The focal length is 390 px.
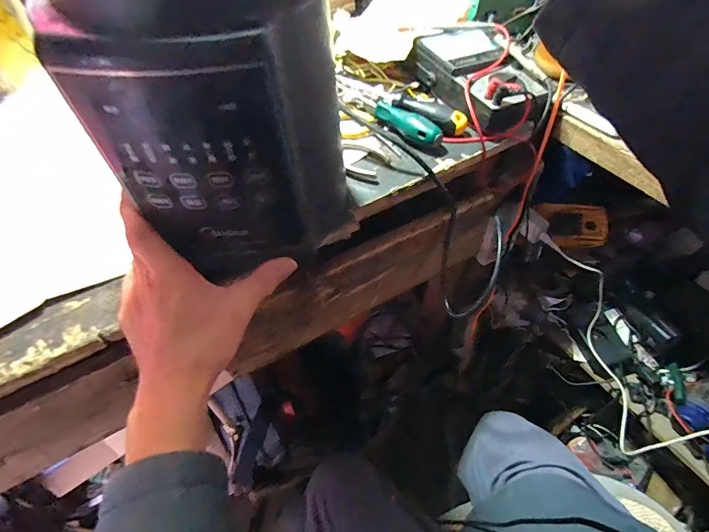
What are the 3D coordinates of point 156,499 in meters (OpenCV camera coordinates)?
(-0.118, 0.140, 0.243)

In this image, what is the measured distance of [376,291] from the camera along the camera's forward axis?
20.87 inches

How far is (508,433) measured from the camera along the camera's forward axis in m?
0.593

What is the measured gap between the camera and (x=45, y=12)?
0.221 metres

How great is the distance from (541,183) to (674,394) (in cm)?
44.9

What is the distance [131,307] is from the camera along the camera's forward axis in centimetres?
31.2

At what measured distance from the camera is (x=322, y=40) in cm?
28.7

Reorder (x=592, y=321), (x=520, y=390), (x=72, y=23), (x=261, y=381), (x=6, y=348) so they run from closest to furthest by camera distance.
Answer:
(x=72, y=23), (x=6, y=348), (x=592, y=321), (x=261, y=381), (x=520, y=390)

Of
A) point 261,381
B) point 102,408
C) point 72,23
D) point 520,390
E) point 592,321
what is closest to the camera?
point 72,23

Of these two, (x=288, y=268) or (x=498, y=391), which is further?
(x=498, y=391)

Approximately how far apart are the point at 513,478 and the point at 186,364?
47.0 cm

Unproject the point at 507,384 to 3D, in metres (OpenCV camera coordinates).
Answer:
(0.368, 0.285, 0.927)

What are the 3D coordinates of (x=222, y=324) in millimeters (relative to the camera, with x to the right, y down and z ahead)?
(-99, 44, 303)

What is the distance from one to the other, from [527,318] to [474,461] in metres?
0.276

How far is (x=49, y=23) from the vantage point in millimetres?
217

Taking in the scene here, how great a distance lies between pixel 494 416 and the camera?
65.7cm

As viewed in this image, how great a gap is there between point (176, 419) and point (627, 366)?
2.298ft

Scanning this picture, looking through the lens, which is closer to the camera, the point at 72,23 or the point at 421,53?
the point at 72,23

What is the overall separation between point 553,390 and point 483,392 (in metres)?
0.158

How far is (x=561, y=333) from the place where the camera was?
0.706 metres

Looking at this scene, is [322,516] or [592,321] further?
[592,321]

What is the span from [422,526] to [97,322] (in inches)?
18.04

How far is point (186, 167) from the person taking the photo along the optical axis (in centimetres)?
26.1
